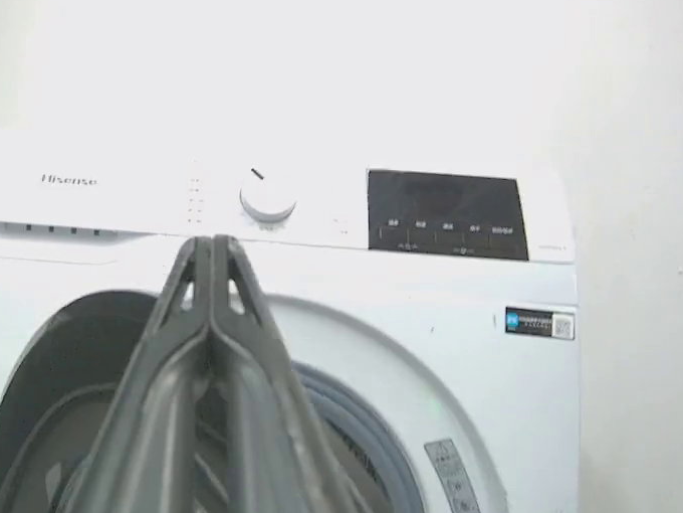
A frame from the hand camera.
<question>Determine whether point x=555, y=304 or point x=660, y=226 is closer to the camera.</question>
<answer>point x=555, y=304</answer>
<question>If I drew a straight line from point x=635, y=93 to point x=660, y=226, how long would it be? Report lengths in centimetres.</question>
<answer>around 28.3cm</answer>
<question>Which object has the greater depth, point x=635, y=93 or point x=457, y=281?</question>
<answer>point x=635, y=93</answer>
<question>Tell me how far into the scene point x=394, y=392 sits, measured from the camera. Report lengths in centimetres.</question>
<answer>around 49.7cm</answer>
<question>Depth of point x=407, y=338 from the viewer? Report lengths in centimetres.</question>
<answer>around 48.7cm</answer>
<question>What's the z-distance of point x=479, y=446 from the camera? Report lengths in centimetres.</question>
<answer>around 50.4cm</answer>
<question>If I drew a straight line from point x=407, y=338 to point x=479, y=446, how long would it be? Report lengths in centimetres.</question>
<answer>around 12.0cm</answer>
